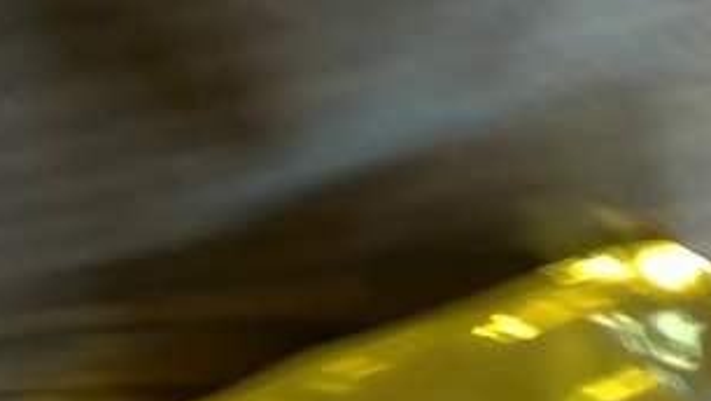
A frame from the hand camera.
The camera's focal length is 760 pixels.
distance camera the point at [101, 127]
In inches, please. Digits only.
4.8

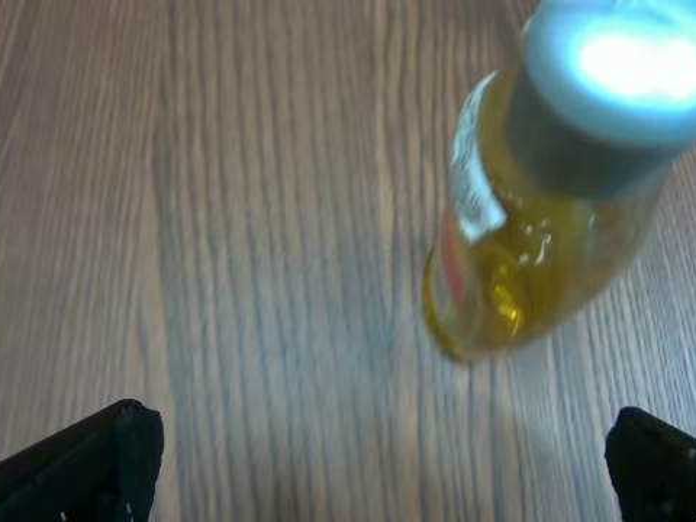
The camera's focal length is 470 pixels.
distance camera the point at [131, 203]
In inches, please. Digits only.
9.9

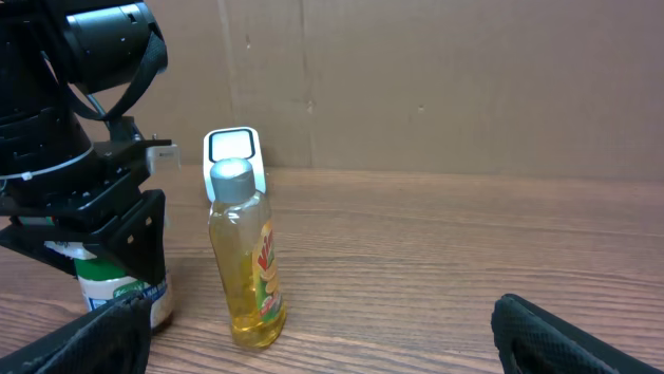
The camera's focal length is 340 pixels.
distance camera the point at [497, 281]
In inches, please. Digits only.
14.2

